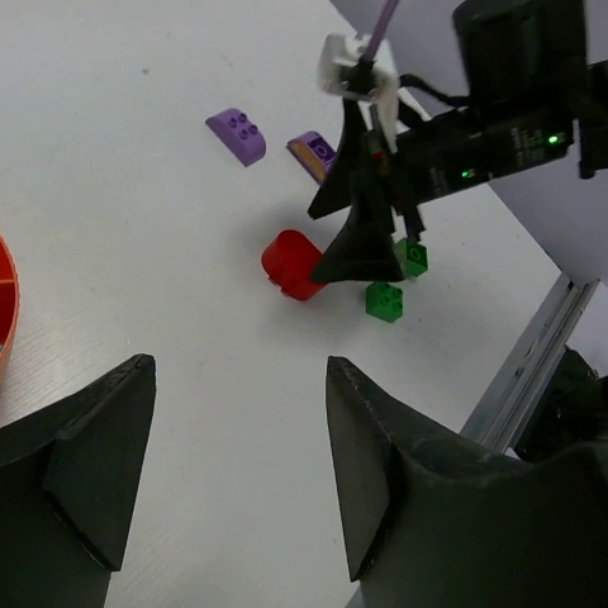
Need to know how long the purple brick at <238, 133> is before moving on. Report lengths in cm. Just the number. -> 6.0
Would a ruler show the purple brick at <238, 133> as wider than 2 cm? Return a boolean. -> True
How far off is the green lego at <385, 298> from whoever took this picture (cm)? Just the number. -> 49.3
